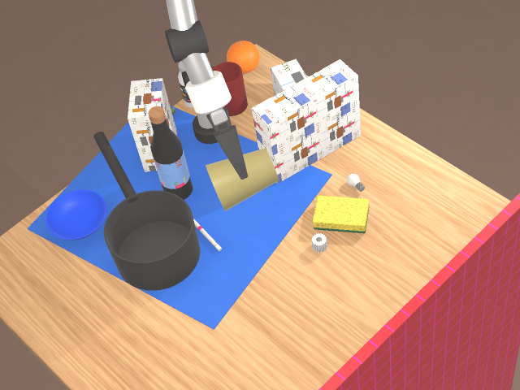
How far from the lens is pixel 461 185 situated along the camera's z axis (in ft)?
6.198

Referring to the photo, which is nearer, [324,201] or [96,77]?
[324,201]

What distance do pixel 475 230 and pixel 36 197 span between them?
158.7 cm

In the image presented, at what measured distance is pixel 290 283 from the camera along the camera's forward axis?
1791 mm

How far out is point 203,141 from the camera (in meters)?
2.027

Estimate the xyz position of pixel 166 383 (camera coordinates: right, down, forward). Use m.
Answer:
(-0.164, 0.332, 1.689)

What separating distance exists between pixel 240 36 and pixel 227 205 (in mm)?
1728

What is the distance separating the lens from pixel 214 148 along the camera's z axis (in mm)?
2024

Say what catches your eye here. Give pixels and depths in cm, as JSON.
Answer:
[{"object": "sponge", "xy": [340, 214], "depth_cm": 184.5}, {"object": "bulb", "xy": [355, 182], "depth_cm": 189.8}]

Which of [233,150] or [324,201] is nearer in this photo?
[233,150]

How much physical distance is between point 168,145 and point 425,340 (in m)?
0.599

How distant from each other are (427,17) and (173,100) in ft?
2.997

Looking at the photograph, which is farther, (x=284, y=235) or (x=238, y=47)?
(x=238, y=47)

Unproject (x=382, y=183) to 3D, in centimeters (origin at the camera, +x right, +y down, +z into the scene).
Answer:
(24.4, -2.4, 191.5)

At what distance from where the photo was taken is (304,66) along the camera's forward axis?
125.57 inches

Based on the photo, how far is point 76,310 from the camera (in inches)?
71.13

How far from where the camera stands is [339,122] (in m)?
1.926

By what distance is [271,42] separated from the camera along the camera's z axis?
10.760ft
